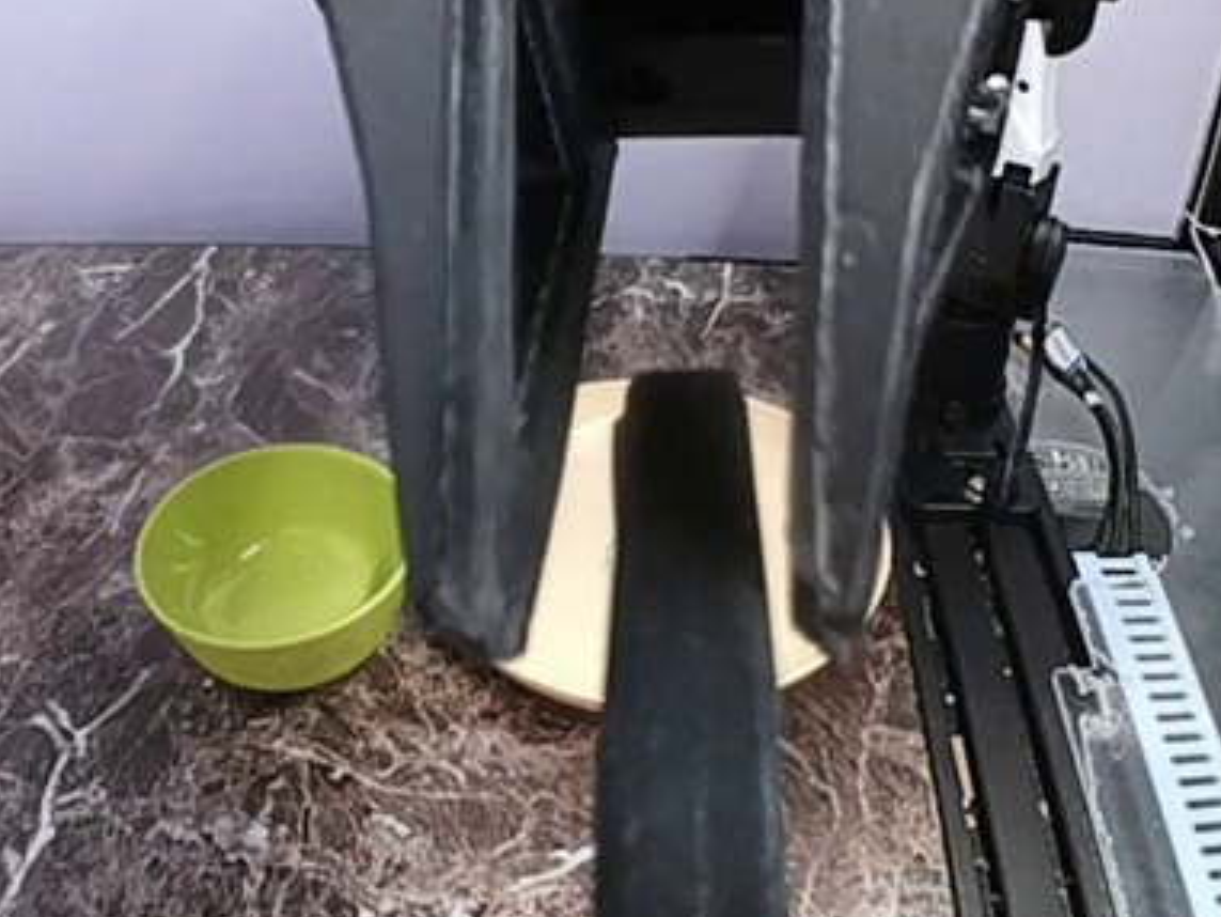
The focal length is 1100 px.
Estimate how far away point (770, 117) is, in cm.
14.0
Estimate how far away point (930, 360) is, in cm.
53.2
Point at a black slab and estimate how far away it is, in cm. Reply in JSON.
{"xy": [693, 854], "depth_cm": 6.3}
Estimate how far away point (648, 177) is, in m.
0.749
